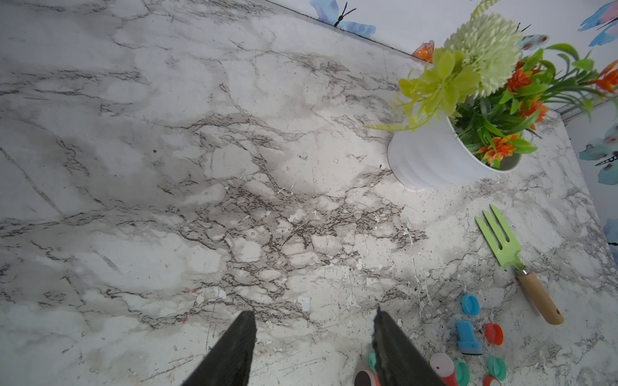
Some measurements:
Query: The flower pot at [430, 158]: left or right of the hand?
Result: Right.
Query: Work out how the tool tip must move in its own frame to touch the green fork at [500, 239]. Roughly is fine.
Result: You'd move 33 centimetres to the right, 14 centimetres down and 24 centimetres forward.
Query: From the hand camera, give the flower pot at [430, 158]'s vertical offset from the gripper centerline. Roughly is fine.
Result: Up by 1 centimetre.
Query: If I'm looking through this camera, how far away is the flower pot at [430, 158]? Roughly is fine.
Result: 25 centimetres.
